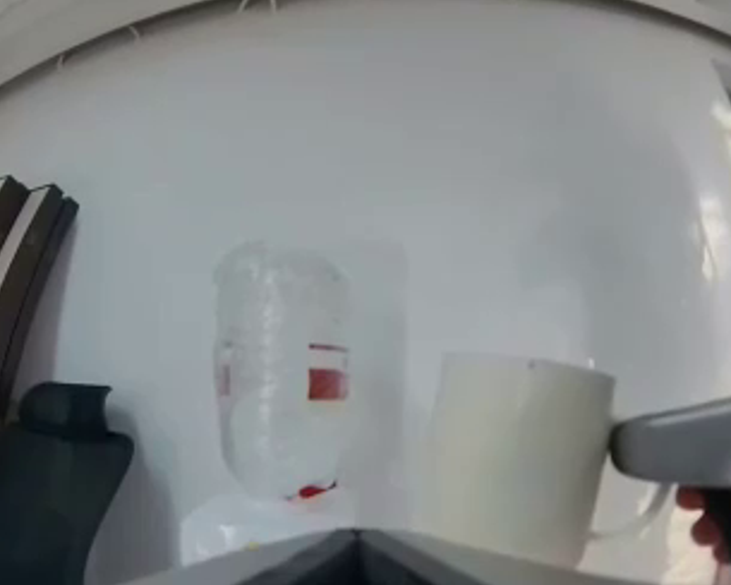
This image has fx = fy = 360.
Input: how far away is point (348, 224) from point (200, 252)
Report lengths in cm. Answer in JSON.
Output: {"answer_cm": 49}
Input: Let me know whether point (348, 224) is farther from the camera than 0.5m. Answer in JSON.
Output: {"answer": true}
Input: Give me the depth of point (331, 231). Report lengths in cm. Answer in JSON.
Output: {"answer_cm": 110}
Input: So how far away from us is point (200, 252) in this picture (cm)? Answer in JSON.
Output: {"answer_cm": 112}
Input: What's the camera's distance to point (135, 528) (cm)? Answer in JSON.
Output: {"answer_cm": 90}
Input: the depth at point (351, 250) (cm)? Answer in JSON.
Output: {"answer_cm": 108}
